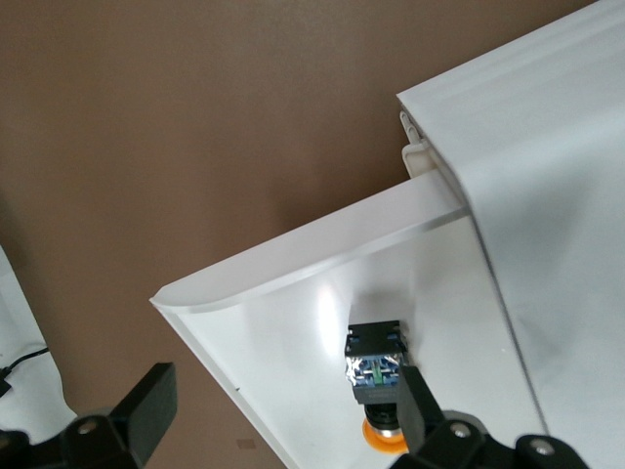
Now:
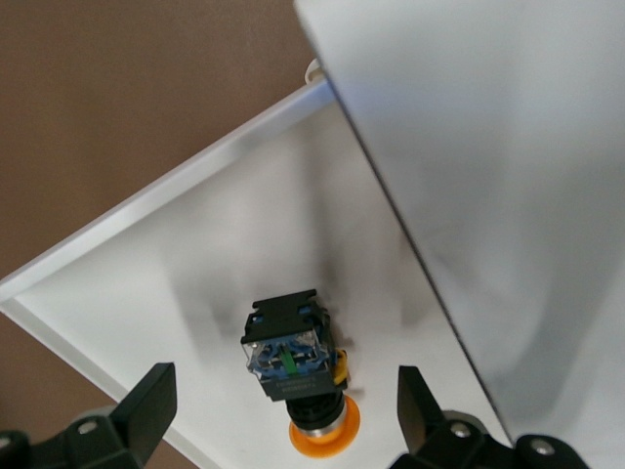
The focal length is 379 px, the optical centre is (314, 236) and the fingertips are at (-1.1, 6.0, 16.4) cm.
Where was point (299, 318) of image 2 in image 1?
[388, 342]
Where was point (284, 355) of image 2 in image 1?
[375, 369]
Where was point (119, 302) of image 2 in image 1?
[247, 316]
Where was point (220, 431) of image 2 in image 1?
[297, 425]
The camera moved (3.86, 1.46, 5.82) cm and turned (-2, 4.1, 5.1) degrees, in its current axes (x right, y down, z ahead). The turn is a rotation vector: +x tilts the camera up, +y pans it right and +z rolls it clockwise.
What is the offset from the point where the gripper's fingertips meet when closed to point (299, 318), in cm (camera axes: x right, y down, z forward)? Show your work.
Same point in image 1: (388, 342)
Lens distortion: small
Without the rotation = (388, 342) rotated by (2, -4.1, -5.1) degrees = (368, 321)
Shift in x = 368 − 299 = 69 px
Pixels from centre = 368 − 314 = 54 px
Depth = (focal length × move right − pixels from centre × move ahead) / shift = (379 × 3.86 − 54 × 5.82) / 69 = (1462.94 − 314.28) / 69 = 1148.66 / 69 = 16.6 cm
Right of the camera = (x − centre x) × depth / focal length = (299 − 314) × 16.6 / 379 = -0.7 cm
Down from the camera = (y − centre y) × depth / focal length = (318 − 236) × 16.6 / 379 = 3.6 cm
From the fingertips = (right, down, depth) − fingertips = (-0.7, 3.6, 16.6) − (-1.1, 6.0, 16.4) = (0.4, -2.4, 0.2) cm
Between the fingers? no
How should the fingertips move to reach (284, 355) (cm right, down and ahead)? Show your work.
Same point in image 1: (375, 369)
Lens distortion: small
Without the rotation = (375, 369) rotated by (2, -4.1, -5.1) degrees = (358, 348)
Shift in x = 358 − 284 = 74 px
Pixels from centre = 358 − 314 = 44 px
Depth = (focal length × move right − pixels from centre × move ahead) / shift = (379 × 3.86 − 44 × 5.82) / 74 = (1462.94 − 256.08) / 74 = 1206.86 / 74 = 16.3 cm
Right of the camera = (x − centre x) × depth / focal length = (284 − 314) × 16.3 / 379 = -1.3 cm
Down from the camera = (y − centre y) × depth / focal length = (355 − 236) × 16.3 / 379 = 5.1 cm
From the fingertips = (right, down, depth) − fingertips = (-1.3, 5.1, 16.3) − (-1.1, 6.0, 16.4) = (-0.2, -0.9, -0.1) cm
Between the fingers? yes
